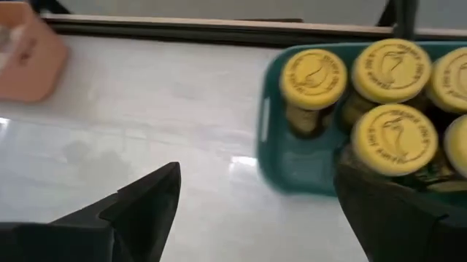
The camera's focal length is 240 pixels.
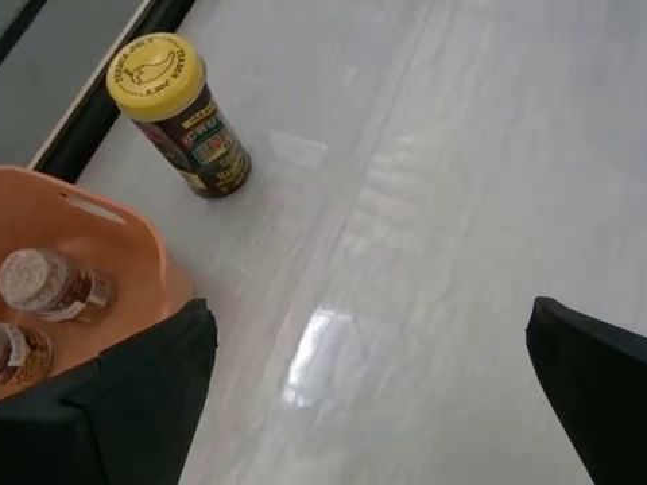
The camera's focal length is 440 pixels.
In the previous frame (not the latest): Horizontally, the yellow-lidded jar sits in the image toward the right.
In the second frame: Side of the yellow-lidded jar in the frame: left.
